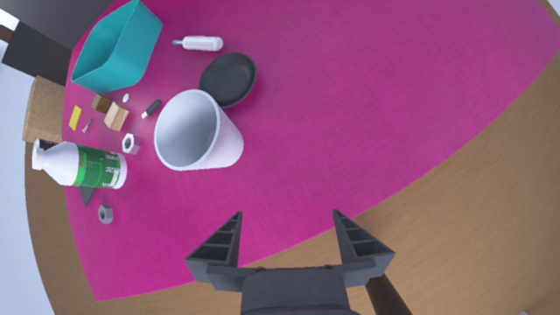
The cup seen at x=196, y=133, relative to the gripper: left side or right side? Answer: Left.
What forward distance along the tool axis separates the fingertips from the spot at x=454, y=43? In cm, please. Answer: Around 16.7 centimeters.
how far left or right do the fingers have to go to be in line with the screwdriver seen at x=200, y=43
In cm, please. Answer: Left 12.8 centimeters.
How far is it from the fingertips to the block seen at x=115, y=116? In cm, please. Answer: Around 36.6 centimeters.
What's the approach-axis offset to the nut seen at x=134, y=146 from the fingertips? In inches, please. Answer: Around 6.2 inches.
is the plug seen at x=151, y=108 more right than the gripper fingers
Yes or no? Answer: No.
